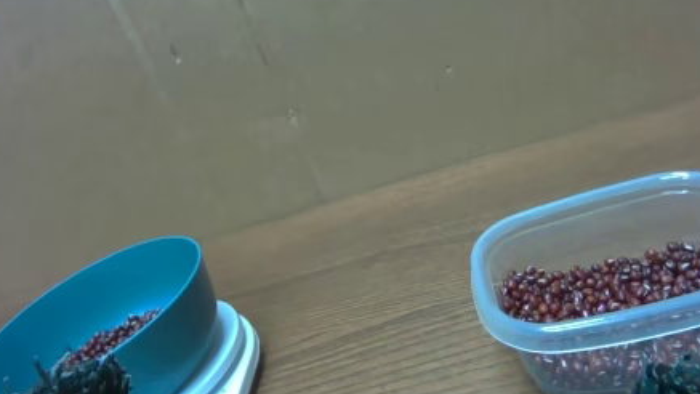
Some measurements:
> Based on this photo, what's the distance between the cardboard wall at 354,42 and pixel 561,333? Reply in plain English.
Straight line: 42.7 cm.
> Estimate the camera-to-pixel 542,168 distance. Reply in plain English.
53.1 cm, roughly.
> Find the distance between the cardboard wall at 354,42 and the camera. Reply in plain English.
Around 58.0 cm.
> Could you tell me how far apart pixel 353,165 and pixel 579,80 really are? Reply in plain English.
Around 27.8 cm.
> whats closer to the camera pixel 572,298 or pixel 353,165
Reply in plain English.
Closer: pixel 572,298
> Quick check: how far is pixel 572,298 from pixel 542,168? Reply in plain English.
~24.8 cm
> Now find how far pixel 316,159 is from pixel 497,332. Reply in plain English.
roughly 41.7 cm
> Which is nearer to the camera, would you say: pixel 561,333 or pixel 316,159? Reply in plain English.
pixel 561,333
